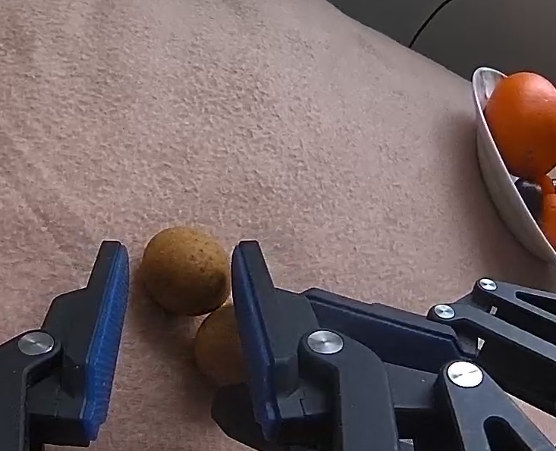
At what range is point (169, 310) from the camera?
13.2cm

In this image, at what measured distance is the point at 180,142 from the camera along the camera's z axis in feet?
0.543

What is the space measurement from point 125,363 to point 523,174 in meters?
0.270

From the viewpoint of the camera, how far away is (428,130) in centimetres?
27.7

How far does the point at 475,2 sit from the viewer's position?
45.1cm

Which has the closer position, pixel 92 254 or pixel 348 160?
pixel 92 254

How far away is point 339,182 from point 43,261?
0.129 meters

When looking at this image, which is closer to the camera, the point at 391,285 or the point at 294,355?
the point at 294,355

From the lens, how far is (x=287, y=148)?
0.195 metres

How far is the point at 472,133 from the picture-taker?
31.9cm

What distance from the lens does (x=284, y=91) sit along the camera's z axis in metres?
0.211

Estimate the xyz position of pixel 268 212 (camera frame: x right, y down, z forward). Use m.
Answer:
(-0.004, -0.005, 0.174)

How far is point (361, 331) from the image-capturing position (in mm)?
134

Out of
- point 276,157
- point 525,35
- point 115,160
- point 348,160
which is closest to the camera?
point 115,160

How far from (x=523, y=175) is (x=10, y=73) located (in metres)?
0.299

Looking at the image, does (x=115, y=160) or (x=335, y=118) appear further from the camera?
(x=335, y=118)

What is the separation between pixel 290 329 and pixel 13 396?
0.053m

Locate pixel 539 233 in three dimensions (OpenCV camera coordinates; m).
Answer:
(0.149, 0.011, 0.235)

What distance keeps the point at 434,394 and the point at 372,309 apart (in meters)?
0.058

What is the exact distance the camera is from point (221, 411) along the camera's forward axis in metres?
0.108

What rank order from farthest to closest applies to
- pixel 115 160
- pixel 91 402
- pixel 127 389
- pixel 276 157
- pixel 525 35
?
1. pixel 525 35
2. pixel 276 157
3. pixel 115 160
4. pixel 127 389
5. pixel 91 402

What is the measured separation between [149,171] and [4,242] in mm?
56

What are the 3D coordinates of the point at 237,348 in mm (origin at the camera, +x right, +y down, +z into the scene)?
(-10, 33, 122)
